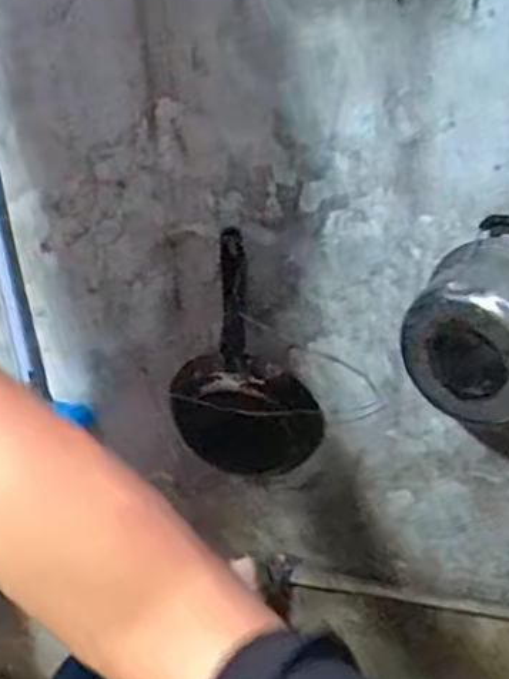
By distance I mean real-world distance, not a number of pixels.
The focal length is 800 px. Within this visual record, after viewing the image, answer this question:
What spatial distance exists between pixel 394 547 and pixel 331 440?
8.28 inches

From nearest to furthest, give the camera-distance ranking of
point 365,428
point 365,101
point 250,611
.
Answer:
point 250,611 < point 365,101 < point 365,428

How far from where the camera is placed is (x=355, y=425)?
1.105 meters

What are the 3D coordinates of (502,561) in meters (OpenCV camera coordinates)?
(0.363, 0.325, 1.149)

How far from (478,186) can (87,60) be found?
471 millimetres

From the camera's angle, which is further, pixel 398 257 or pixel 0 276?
pixel 0 276

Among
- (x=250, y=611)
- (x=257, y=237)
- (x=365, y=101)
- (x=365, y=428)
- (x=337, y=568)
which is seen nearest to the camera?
(x=250, y=611)

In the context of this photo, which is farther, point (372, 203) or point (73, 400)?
point (73, 400)

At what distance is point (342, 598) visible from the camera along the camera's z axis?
49.50 inches

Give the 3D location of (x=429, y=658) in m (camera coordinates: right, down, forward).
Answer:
(0.280, 0.508, 1.244)

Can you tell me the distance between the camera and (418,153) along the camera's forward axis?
0.893 meters

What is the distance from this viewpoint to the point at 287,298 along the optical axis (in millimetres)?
1031

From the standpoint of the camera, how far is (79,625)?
0.390 m

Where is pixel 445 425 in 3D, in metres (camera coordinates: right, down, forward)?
(0.253, 0.115, 1.055)

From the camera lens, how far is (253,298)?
1.042 meters

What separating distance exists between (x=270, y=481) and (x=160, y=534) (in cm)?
81.9

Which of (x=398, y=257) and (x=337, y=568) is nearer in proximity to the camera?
(x=398, y=257)

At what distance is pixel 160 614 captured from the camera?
382 millimetres

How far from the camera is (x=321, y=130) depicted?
3.011ft

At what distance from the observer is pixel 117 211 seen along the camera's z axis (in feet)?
3.424

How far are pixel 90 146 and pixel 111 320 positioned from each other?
23.9 cm

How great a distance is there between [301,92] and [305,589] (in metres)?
0.764

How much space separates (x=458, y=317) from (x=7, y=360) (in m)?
0.666
